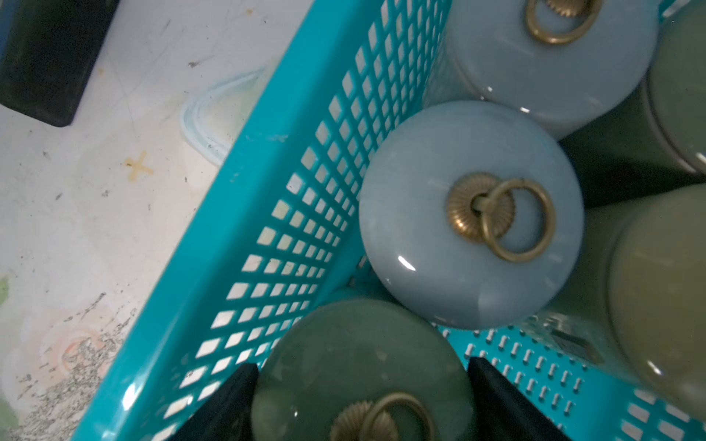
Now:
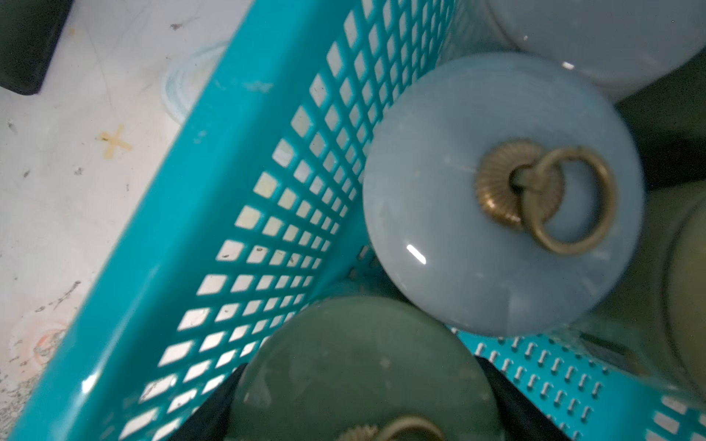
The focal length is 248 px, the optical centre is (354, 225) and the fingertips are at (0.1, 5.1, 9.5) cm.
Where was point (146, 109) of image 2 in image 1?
[166, 137]
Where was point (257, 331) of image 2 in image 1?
[270, 333]
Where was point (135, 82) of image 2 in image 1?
[156, 113]
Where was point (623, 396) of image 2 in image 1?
[600, 390]
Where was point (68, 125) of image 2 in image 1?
[96, 152]
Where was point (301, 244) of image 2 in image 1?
[307, 256]
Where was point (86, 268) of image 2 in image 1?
[111, 280]
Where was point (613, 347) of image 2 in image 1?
[575, 340]
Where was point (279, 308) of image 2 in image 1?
[288, 313]
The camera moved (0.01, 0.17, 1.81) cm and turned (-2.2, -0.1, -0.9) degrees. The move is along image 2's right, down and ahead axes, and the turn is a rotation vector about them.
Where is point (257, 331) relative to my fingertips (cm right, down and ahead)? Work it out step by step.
In image 1: (270, 333)
Lens distortion: small
Corrected for the turn = (270, 333) rotated by (2.2, 0.1, 0.9) degrees = (270, 320)
Disparity in x = 270 - 257 = 13 px
Pixels from centre = 270 - 354 = -84 px
Depth = (focal length × move right - pixels from centre × move ahead) / disparity = (248 × 0.01 - (-84) × 1.81) / 13 = (2.48 - (-152.04)) / 13 = 154.52 / 13 = 11.9 cm
Right of the camera ≈ -4.6 cm
Down from the camera ≈ 4.7 cm
Offset = (right, down, depth) - fingertips = (-4.6, 4.7, 11.9) - (0.1, 5.1, 9.5) = (-4.7, -0.4, 2.4) cm
If I closed now, would that point be between the fingertips? no
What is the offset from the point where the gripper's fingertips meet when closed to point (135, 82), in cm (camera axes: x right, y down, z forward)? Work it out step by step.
In image 1: (156, 113)
Lens distortion: small
Corrected for the turn = (156, 113) rotated by (2.2, 0.1, 0.9) degrees = (155, 98)
Disparity in x = 155 - 135 = 20 px
Pixels from centre = 155 - 354 = -199 px
Depth = (focal length × move right - pixels from centre × move ahead) / disparity = (248 × 0.01 - (-199) × 1.81) / 20 = (2.48 - (-360.19)) / 20 = 362.67 / 20 = 18.1 cm
Right of the camera ≈ -16.1 cm
Down from the camera ≈ -9.8 cm
Offset = (right, down, depth) - fingertips = (-16.1, -9.8, 18.1) - (0.1, 5.1, 9.5) = (-16.2, -14.9, 8.6) cm
If I closed now, would that point be between the fingertips? no
